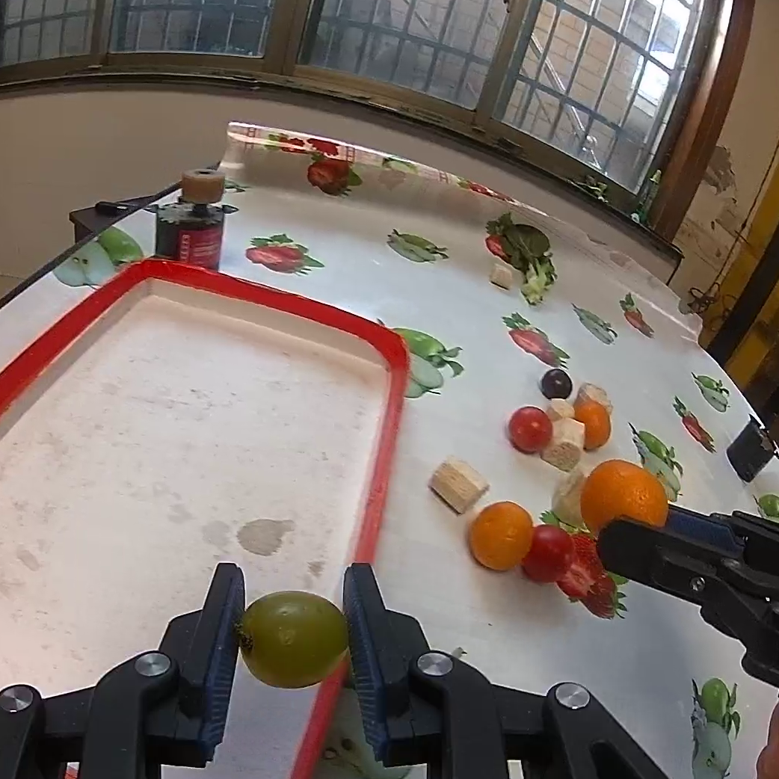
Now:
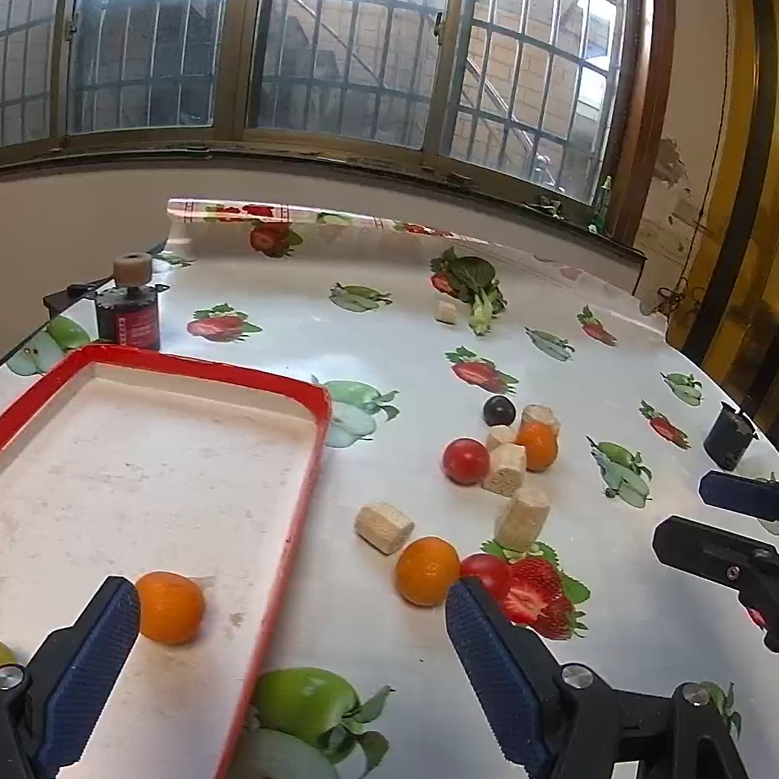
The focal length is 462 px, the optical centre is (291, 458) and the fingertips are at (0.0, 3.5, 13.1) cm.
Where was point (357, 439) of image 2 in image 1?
[425, 391]
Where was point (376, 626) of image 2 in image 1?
[449, 586]
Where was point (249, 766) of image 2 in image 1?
[329, 728]
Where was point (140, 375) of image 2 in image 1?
[204, 297]
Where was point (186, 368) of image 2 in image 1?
[256, 296]
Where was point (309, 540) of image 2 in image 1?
[388, 491]
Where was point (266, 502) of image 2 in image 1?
[341, 446]
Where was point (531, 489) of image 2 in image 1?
[586, 466]
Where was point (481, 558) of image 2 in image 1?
[548, 528]
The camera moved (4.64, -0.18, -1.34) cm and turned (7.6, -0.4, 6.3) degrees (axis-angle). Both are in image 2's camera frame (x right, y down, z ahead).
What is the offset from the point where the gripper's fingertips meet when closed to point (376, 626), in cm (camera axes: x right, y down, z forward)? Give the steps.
In image 1: (449, 586)
Lens distortion: too large to triangulate
Depth by eye ≈ 21.9 cm
Right of the camera ≈ 4.3 cm
Down from the camera ≈ 8.5 cm
Offset = (right, down, depth) - fingertips = (4.3, 8.5, 21.9) - (0.0, 3.5, 13.1) = (4.3, 5.0, 8.8) cm
Would the fingertips close on that exact spot? no
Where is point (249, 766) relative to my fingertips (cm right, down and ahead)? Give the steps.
In image 1: (329, 728)
Lens distortion: too large to triangulate
Depth by eye ≈ 16.0 cm
Right of the camera ≈ -1.7 cm
Down from the camera ≈ 12.8 cm
Offset = (right, down, depth) - fingertips = (-1.7, 12.8, 16.0) - (0.0, 3.5, 13.1) = (-1.7, 9.3, 2.9) cm
Would the fingertips close on that exact spot? no
